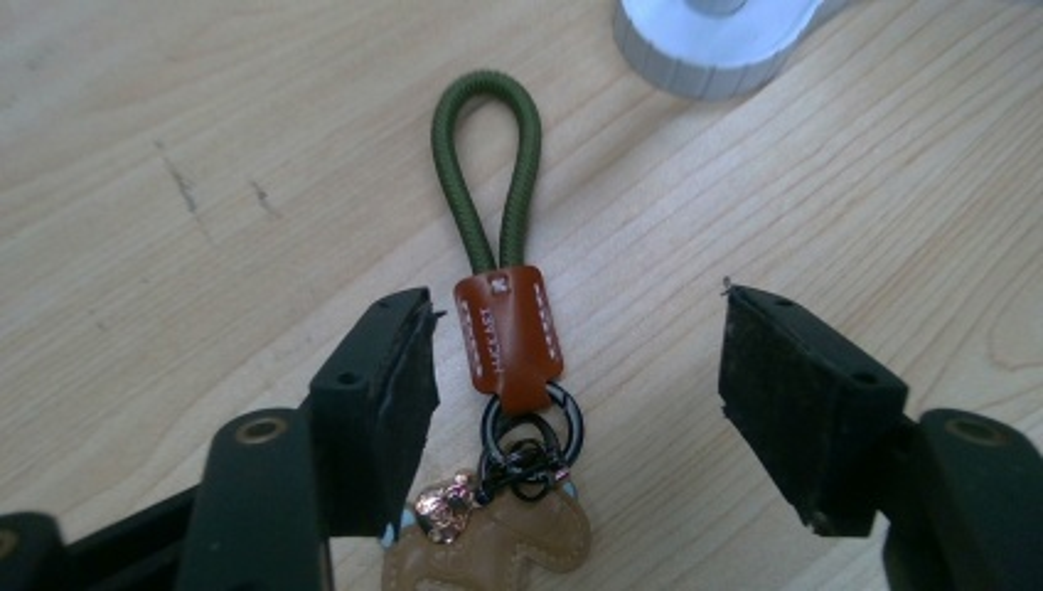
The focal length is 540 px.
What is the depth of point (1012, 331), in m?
0.147
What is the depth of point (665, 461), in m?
0.146
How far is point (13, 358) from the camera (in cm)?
16.1
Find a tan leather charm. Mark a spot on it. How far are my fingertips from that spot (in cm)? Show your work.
Where the fingertips would meet: pixel (567, 331), depth ≈ 11.4 cm
Tan leather charm: pixel (515, 360), depth ≈ 14.3 cm
Forward = object depth - fingertip depth = 14.3 - 11.4 = 2.9 cm
Right of the fingertips ≈ -1.1 cm
Down from the fingertips ≈ 1.0 cm
Total distance = √(forward² + right² + down²) = √(2.9² + (-1.1)² + 1.0²) = 3.3 cm
